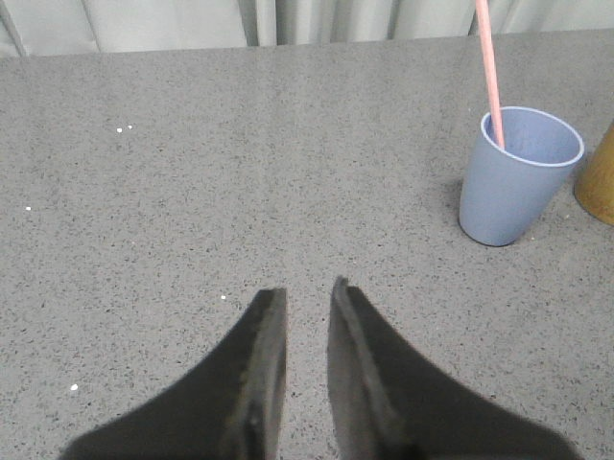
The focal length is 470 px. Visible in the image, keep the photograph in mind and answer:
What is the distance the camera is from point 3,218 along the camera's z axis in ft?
1.358

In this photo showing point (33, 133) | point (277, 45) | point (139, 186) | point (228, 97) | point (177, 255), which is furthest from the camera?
point (277, 45)

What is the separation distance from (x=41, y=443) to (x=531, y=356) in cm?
33.5

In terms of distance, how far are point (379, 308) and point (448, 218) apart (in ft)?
0.422

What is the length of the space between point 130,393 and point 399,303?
0.205m

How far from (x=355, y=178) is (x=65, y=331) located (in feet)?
0.950

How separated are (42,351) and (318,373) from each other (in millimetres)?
192

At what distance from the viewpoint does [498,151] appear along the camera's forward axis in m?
0.352

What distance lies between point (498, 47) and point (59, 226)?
0.651 metres

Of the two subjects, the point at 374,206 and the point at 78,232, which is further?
the point at 374,206

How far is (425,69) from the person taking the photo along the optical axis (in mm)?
660

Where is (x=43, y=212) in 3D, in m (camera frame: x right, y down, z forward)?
(-0.235, 0.003, 0.421)

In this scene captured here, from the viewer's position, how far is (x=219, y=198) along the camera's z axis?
44.9cm

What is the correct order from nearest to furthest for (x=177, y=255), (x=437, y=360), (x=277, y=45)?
1. (x=437, y=360)
2. (x=177, y=255)
3. (x=277, y=45)

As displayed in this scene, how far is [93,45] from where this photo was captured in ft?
2.052

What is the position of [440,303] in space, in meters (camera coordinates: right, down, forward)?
(0.107, 0.076, 0.379)

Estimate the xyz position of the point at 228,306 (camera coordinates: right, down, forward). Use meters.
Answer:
(-0.061, 0.075, 0.364)

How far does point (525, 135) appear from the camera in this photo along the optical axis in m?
0.405

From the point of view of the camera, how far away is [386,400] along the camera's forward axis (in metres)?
0.070

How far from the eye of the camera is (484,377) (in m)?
0.336

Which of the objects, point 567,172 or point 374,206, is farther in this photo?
point 374,206

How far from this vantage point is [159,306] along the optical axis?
1.181 ft

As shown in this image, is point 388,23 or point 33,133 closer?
point 33,133
